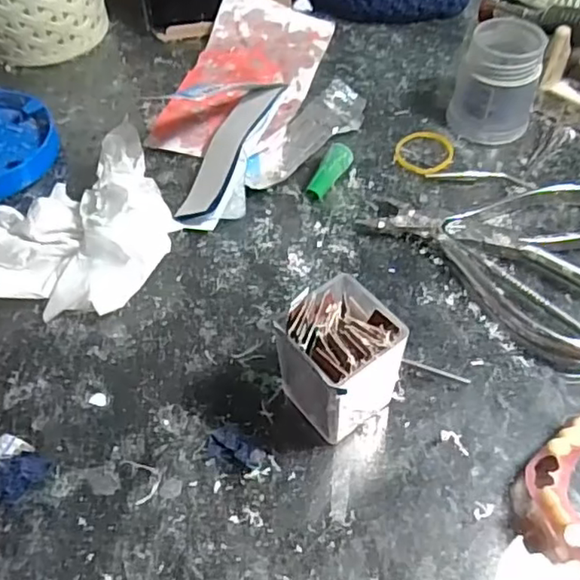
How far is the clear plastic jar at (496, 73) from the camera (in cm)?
32.4
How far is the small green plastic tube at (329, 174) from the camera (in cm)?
30.9
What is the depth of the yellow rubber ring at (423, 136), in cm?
32.8
